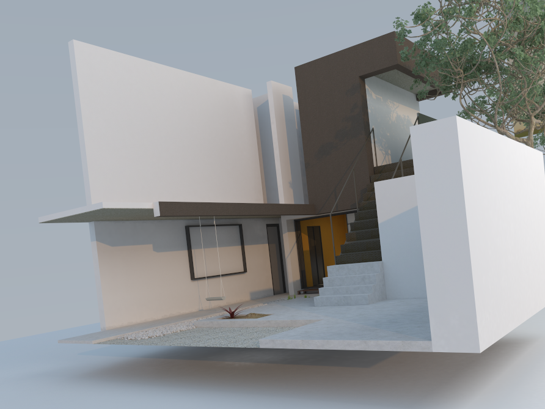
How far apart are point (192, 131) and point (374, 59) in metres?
4.60

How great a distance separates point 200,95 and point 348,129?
3796 millimetres

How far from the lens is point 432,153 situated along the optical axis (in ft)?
18.3

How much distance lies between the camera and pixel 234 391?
726 centimetres

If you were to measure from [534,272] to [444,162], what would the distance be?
307cm

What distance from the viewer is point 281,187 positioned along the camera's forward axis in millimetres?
14718

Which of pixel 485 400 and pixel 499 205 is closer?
pixel 485 400

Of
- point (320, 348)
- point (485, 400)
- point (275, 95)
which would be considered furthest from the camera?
point (275, 95)

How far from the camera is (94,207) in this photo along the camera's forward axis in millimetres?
9012

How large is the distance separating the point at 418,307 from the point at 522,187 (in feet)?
7.80

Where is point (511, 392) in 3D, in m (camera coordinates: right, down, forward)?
(2.68, 2.11, 5.86)

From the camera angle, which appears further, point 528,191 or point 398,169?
point 398,169

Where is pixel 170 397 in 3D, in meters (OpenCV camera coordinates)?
(-1.43, 2.69, 7.33)

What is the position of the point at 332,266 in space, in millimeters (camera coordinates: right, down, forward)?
(1191, 1243, 10715)

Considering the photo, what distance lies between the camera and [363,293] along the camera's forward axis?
985 cm

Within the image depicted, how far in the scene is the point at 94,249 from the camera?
10787 millimetres

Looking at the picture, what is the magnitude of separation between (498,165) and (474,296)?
1.97 m

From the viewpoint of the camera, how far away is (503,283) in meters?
6.15

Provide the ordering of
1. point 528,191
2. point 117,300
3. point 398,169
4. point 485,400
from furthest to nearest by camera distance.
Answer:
point 398,169, point 117,300, point 528,191, point 485,400

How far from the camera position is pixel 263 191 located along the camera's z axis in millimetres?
16119

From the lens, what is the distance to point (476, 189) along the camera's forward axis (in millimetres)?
5701

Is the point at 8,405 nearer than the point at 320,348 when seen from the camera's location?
No

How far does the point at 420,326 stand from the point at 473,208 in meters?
1.76
